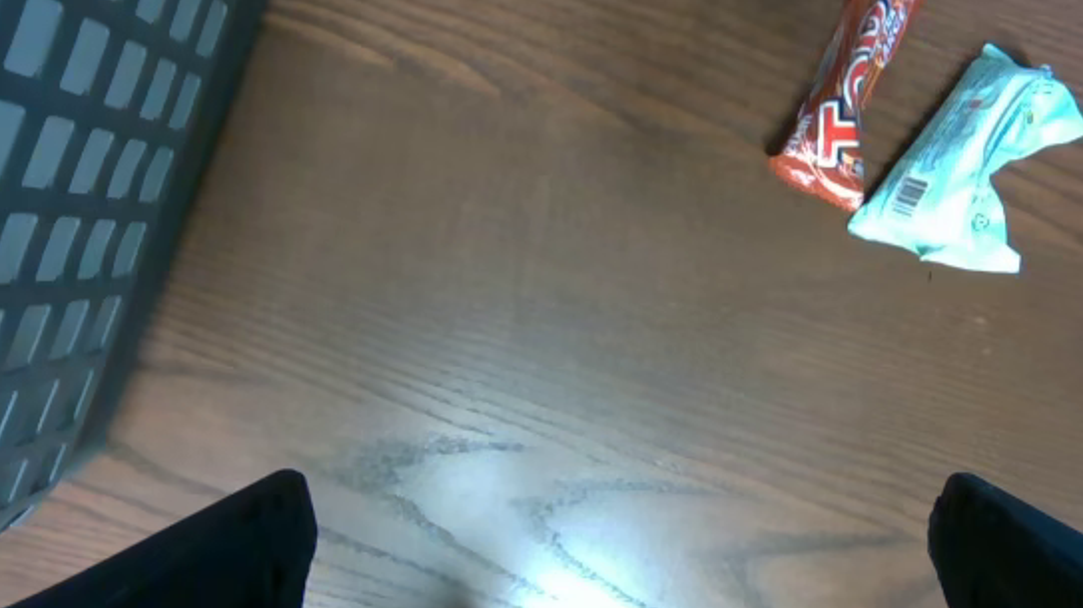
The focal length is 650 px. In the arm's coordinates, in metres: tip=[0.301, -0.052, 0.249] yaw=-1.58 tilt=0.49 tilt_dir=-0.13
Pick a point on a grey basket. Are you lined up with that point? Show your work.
Grey basket: at (122, 0)
Spot straight below the gripper: (591, 353)
Offset right in the image ≈ -0.176 m
Offset up in the image ≈ 0.139 m
Image right, in the arm's axes = (cos(yaw), sin(yaw)) = (cos(-1.58), sin(-1.58)) = (-0.009, -1.000)
Image up, in the arm's axes = (-sin(yaw), cos(yaw)) = (1.000, -0.009)
Move = offset right * image right + offset up * image up = -0.176 * (-0.009, -1.000) + 0.139 * (1.000, -0.009) = (0.141, 0.175) m
Target = tip + move = (0.301, -0.052) + (0.141, 0.175) = (0.442, 0.123) m
Length of the move = sqrt(0.141^2 + 0.175^2) = 0.225 m
Lined up (within 0.02 m)? 0.225 >= 0.02, so no
